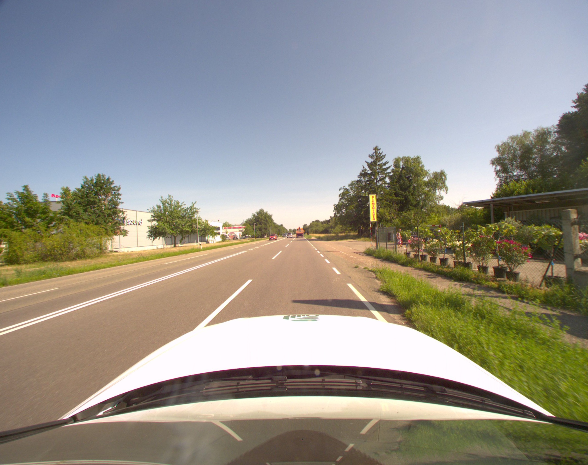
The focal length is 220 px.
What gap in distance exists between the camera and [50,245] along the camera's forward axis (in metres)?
15.8

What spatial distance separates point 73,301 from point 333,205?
45.2 m

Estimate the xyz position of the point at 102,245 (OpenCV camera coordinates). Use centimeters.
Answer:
(-1622, 113, 1821)

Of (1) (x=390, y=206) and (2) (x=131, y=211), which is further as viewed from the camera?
(2) (x=131, y=211)

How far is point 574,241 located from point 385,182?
39.4 metres

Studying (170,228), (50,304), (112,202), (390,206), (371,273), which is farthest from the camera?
(390,206)

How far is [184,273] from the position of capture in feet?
28.7

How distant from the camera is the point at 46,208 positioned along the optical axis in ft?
75.9

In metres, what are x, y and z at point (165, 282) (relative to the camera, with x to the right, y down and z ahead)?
(-4.35, 1.64, 7.19)

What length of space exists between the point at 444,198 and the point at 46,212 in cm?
6425

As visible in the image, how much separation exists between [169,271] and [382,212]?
31.2 metres

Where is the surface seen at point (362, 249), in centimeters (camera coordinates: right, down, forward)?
(587, 164, 2002)

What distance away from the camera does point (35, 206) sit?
21.9 m

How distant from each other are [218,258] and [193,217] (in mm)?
26467

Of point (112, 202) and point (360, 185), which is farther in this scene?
point (360, 185)

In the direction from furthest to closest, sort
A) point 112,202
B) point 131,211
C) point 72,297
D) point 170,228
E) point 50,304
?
1. point 131,211
2. point 170,228
3. point 112,202
4. point 72,297
5. point 50,304

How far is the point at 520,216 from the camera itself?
1592cm

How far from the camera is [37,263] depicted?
15.4 meters

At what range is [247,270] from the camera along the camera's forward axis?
362 inches

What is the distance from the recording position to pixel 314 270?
349 inches

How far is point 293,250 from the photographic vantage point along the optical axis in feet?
63.8

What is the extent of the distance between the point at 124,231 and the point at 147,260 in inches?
493

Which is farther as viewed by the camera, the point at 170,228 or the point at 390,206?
the point at 390,206
